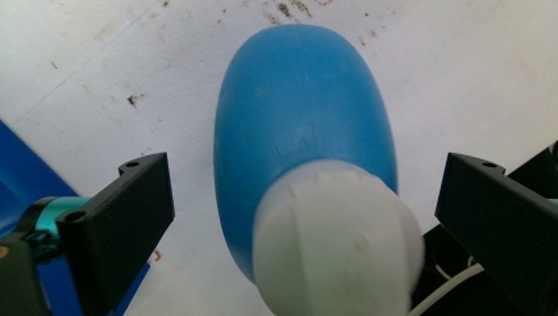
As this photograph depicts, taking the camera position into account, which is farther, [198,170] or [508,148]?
[508,148]

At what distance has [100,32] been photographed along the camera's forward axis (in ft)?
0.675

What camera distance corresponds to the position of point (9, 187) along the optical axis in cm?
18.4

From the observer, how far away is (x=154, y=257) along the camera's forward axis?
9.97 inches

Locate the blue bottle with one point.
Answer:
[299,111]

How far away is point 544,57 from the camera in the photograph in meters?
0.242

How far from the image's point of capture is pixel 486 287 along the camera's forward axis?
1.202 ft

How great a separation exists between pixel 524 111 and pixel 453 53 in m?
0.089

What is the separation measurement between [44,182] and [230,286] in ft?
0.577

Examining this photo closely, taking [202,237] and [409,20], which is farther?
[202,237]

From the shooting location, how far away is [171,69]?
0.711 feet

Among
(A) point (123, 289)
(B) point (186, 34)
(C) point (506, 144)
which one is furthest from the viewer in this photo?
(C) point (506, 144)

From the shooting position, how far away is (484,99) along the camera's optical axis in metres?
0.246

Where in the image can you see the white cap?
(336, 242)

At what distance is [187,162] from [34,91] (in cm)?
12.1

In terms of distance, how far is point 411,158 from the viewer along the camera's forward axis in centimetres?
25.4

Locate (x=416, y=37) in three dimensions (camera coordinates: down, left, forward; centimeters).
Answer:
(-9.7, -11.0, 22.8)

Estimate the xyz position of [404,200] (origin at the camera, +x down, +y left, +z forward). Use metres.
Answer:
(0.040, -0.117, 0.265)

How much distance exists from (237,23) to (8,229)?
0.198 metres
